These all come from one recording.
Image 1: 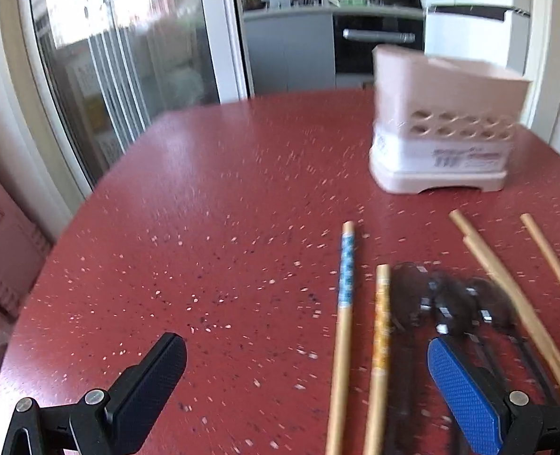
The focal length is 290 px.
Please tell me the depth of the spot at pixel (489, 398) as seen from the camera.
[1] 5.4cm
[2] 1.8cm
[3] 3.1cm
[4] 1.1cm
[1]
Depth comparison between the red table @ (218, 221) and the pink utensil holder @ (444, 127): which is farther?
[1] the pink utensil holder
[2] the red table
[2]
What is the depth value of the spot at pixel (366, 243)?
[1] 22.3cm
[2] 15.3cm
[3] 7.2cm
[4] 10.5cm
[1]
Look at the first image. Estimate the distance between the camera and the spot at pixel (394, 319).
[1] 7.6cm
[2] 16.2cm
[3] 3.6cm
[2]
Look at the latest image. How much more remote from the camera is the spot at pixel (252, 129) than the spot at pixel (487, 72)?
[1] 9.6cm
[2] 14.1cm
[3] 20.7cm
[3]
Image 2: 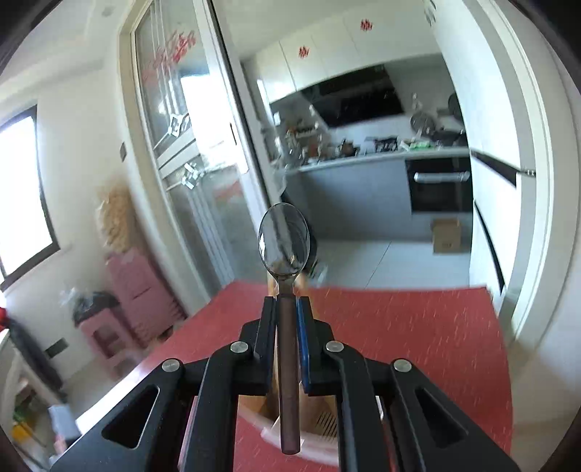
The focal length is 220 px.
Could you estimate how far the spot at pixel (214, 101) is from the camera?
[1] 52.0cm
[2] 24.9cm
[1]
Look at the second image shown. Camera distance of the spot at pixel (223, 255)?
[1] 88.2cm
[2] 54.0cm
[1]
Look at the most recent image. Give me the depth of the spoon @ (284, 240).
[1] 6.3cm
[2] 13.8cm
[2]
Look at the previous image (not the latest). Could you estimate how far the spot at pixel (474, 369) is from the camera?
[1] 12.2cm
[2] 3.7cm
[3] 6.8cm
[3]
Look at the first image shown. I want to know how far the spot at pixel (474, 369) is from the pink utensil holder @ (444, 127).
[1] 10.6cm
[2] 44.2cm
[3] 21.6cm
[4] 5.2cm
[3]
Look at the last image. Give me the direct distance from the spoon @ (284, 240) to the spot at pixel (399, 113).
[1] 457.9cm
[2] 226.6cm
[2]
